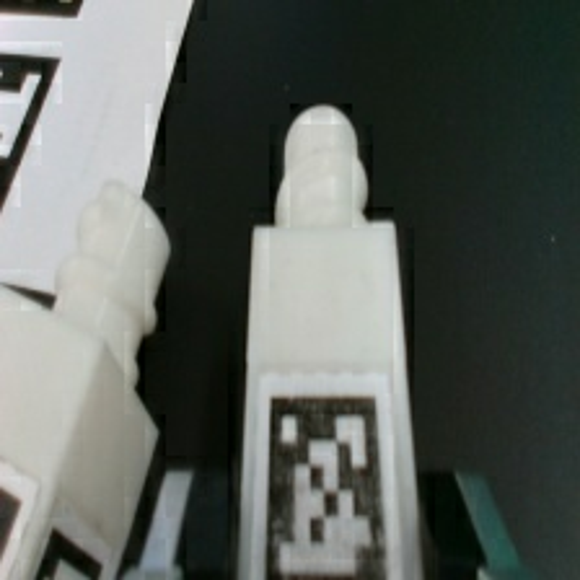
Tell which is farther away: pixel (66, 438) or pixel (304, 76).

pixel (304, 76)

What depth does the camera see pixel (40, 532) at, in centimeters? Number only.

7.4

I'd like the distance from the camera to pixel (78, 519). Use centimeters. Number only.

8.3

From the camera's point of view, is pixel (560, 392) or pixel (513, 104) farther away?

pixel (513, 104)

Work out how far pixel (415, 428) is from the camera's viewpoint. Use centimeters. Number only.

10.3

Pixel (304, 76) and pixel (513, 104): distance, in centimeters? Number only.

7.0

